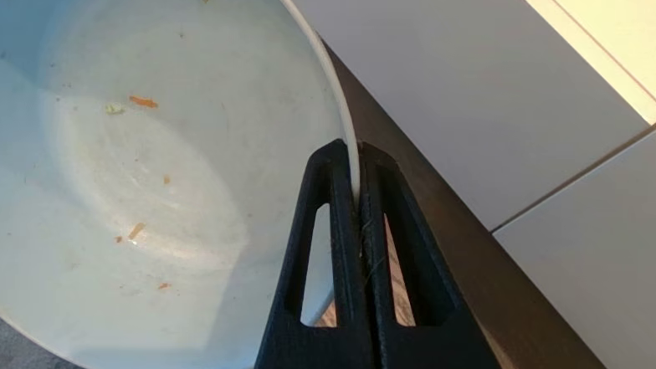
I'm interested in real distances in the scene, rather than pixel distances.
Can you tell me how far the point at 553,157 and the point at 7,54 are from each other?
0.44 metres

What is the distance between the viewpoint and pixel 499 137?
52.8cm

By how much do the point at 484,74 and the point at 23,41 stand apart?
0.41m

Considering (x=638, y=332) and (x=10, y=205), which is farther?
(x=638, y=332)

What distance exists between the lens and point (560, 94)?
1.416ft

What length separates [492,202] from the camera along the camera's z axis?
1.999 ft

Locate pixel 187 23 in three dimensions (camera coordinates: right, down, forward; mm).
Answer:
(-40, -46, 152)

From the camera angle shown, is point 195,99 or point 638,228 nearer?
point 195,99

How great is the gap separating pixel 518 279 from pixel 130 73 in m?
0.68

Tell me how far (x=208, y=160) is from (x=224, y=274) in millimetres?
37

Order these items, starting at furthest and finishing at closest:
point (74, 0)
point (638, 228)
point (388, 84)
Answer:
point (388, 84), point (638, 228), point (74, 0)

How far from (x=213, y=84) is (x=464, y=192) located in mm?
523

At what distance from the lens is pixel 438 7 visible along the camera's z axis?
48.8cm

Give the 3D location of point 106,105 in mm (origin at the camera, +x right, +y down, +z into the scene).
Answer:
(-70, -25, 167)

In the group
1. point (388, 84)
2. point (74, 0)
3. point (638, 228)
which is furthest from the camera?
point (388, 84)

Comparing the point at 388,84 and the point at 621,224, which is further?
the point at 388,84

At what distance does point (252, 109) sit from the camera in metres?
0.16

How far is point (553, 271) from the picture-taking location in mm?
584

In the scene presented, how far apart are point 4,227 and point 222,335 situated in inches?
2.80

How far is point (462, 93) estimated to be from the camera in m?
0.54

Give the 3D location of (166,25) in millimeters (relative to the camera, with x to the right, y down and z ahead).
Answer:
(-46, -45, 153)

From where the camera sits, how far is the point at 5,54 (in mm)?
147

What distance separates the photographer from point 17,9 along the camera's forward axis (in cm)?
14.0
